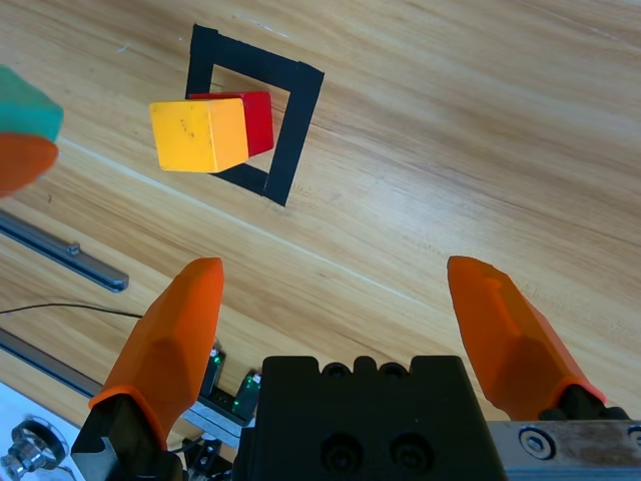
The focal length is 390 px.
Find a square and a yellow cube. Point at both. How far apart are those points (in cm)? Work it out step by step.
Square: pixel (212, 49), depth ≈ 27.8 cm
Yellow cube: pixel (201, 134), depth ≈ 21.8 cm
Difference in the image plane ≈ 7.9 cm
Depth difference = 27.8 - 21.8 = 6.0 cm
Distance = sqrt(difference in the image plane^2 + depth difference^2) = sqrt(7.9^2 + 6.0^2) = 9.9 cm
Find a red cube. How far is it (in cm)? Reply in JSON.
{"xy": [256, 102], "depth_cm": 26.0}
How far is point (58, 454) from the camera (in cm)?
58.7
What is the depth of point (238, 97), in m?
0.242
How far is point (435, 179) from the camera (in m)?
0.265
